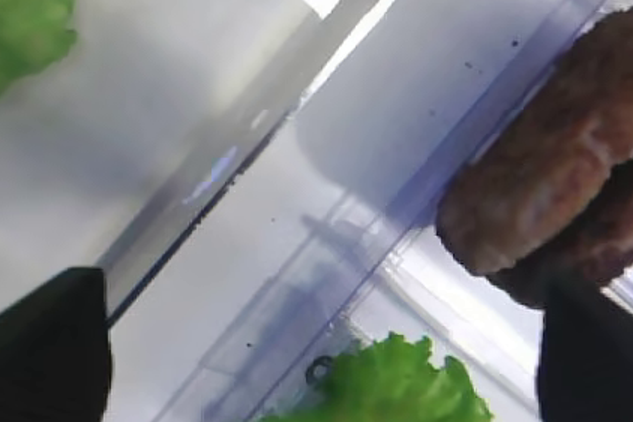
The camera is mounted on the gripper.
### what's the side-to-side gap from the fingers to the meat patties seen at column 597, row 164
57 millimeters right.

### Estimate the vertical offset, in the gripper frame, from the end-effector axis to the meat patties seen at column 597, row 164.
9 millimeters up.

### distance camera the meat patties seen at column 597, row 164
159 millimeters.

